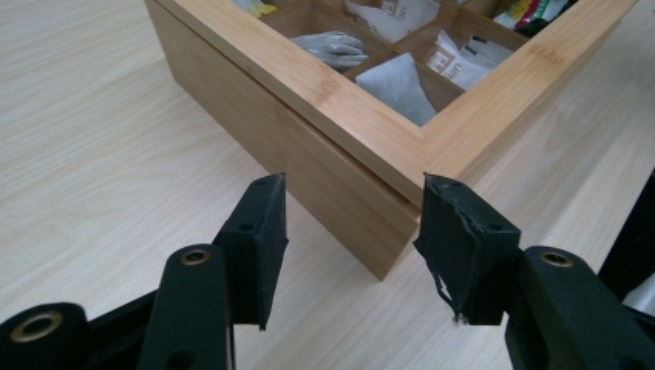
Locate the tea box with one point. Answer skip if you can't see it.
Answer: (x=363, y=147)
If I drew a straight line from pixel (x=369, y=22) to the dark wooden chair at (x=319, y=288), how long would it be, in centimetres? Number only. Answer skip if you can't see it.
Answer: skip
Which sits further from the lens, pixel (x=271, y=162) or pixel (x=51, y=59)?
Answer: pixel (x=51, y=59)
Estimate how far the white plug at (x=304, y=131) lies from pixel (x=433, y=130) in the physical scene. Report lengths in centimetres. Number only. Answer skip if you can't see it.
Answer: skip
